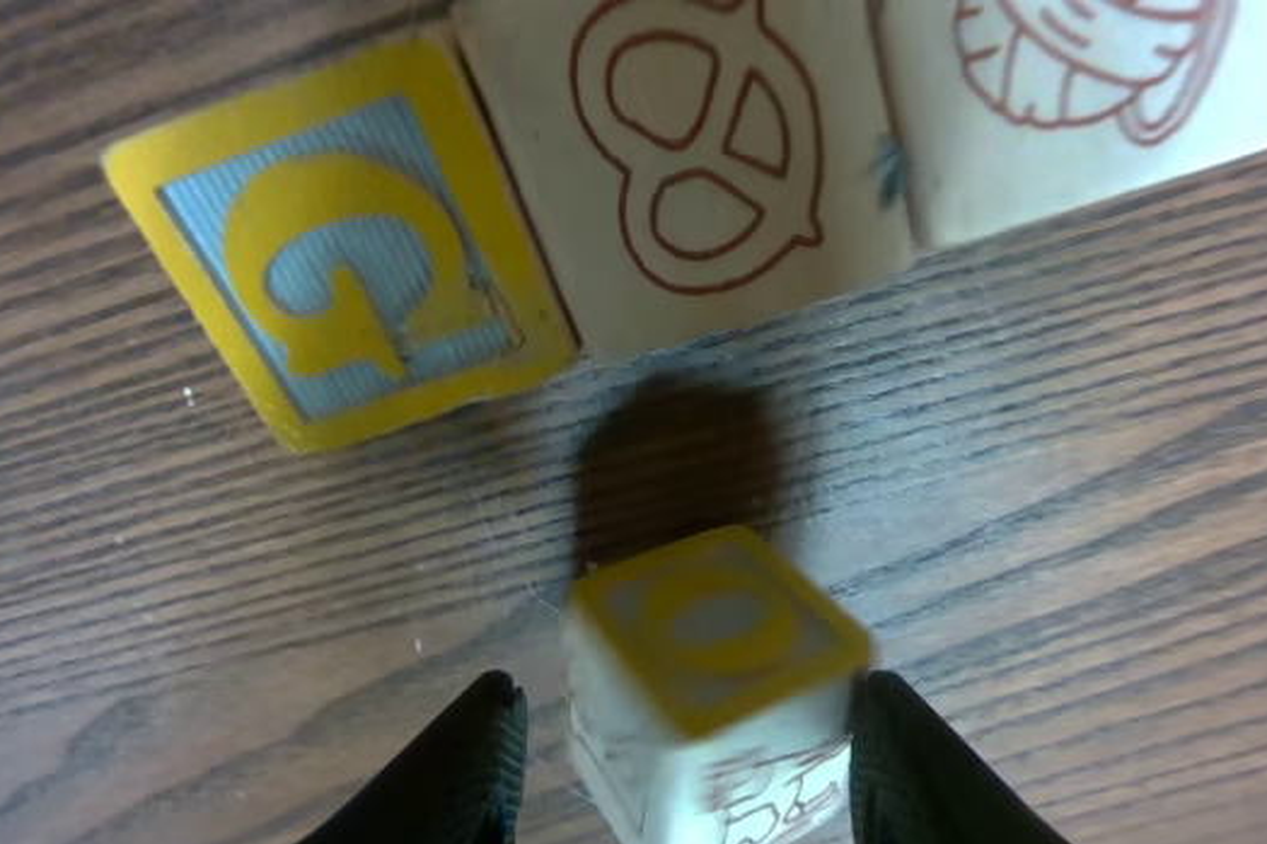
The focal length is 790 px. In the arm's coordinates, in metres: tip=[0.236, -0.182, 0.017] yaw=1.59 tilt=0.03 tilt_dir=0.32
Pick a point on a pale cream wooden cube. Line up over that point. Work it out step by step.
Pale cream wooden cube: at (719, 654)
Where the gripper would land: (669, 715)
Error right in the image ≈ 0.005 m
Error up in the image ≈ 0.008 m
Image right, in the arm's axes = (cos(yaw), sin(yaw)) = (cos(1.59), sin(1.59)) = (-0.019, 1.000)
Image up, in the arm's axes = (-sin(yaw), cos(yaw)) = (-1.000, -0.019)
Move = error right × image right + error up × image up = 0.005 × (-0.019, 1.000) + 0.008 × (-1.000, -0.019) = (-0.008, 0.005) m
New position = tip + move = (0.236, -0.182) + (-0.008, 0.005) = (0.228, -0.177) m
Length of the move = √((-0.008)² + 0.005²) = 0.009 m
Lined up already (within 0.02 m)? 0.009 < 0.02, so yes
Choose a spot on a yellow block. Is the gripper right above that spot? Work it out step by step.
Yellow block: at (317, 197)
Where the gripper would land: (669, 715)
Error right in the image ≈ -0.029 m
Error up in the image ≈ 0.063 m
Image right, in the arm's axes = (cos(yaw), sin(yaw)) = (cos(1.59), sin(1.59)) = (-0.019, 1.000)
Image up, in the arm's axes = (-sin(yaw), cos(yaw)) = (-1.000, -0.019)
Move = error right × image right + error up × image up = -0.029 × (-0.019, 1.000) + 0.063 × (-1.000, -0.019) = (-0.062, -0.030) m
New position = tip + move = (0.236, -0.182) + (-0.062, -0.030) = (0.174, -0.212) m
Length of the move = √((-0.062)² + (-0.030)²) = 0.069 m
Lined up (within 0.02 m)? 0.069 ≥ 0.02, so no
